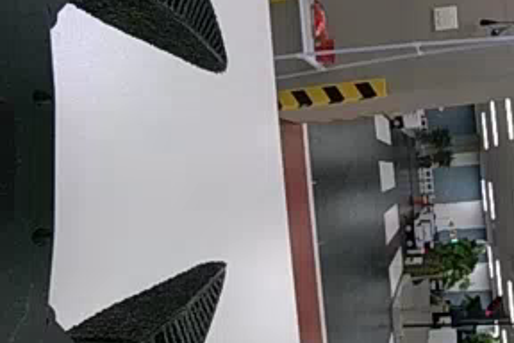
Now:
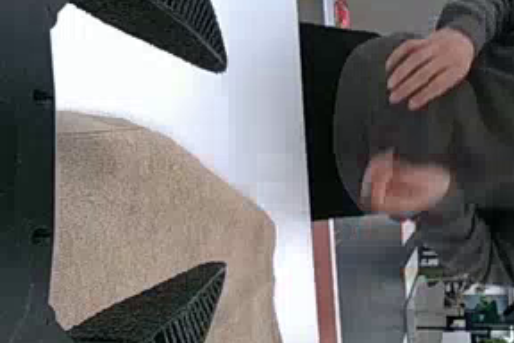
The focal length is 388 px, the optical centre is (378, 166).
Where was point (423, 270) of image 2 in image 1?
[408, 269]
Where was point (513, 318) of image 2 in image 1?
[496, 313]
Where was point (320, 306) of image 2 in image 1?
[305, 308]
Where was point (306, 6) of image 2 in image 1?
[283, 9]
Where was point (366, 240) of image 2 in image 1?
[350, 240]
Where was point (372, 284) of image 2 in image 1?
[356, 285]
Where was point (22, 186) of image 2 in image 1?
on the gripper
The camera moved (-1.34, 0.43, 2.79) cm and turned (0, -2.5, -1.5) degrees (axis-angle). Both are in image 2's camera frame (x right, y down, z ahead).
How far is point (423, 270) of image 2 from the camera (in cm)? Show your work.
In image 1: (408, 269)
Lens distortion: small
Without the rotation = (408, 269) rotated by (0, 2.5, 1.5) degrees = (422, 270)
Disparity in x = 422 - 423 = -1 px, too small to triangulate
Estimated depth ≈ 838.0 cm
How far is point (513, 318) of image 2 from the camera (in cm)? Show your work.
In image 1: (496, 313)
Lens distortion: small
Without the rotation = (496, 313) rotated by (0, 2.5, 1.5) degrees = (511, 318)
Disparity in x = 511 - 513 = -2 px, too small to triangulate
Estimated depth ≈ 628.2 cm
